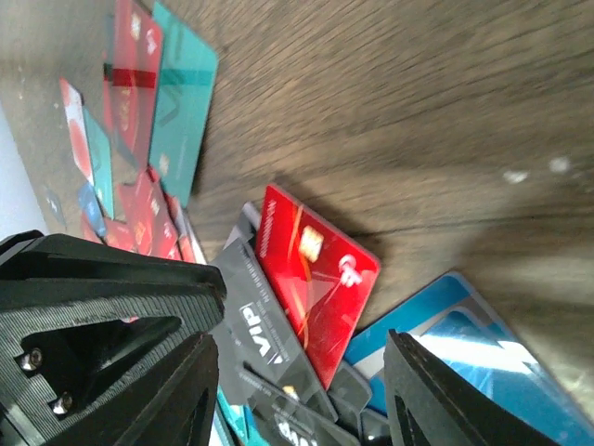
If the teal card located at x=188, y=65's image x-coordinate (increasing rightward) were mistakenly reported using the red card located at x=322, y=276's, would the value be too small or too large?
too large
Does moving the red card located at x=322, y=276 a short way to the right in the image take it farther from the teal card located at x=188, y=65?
yes
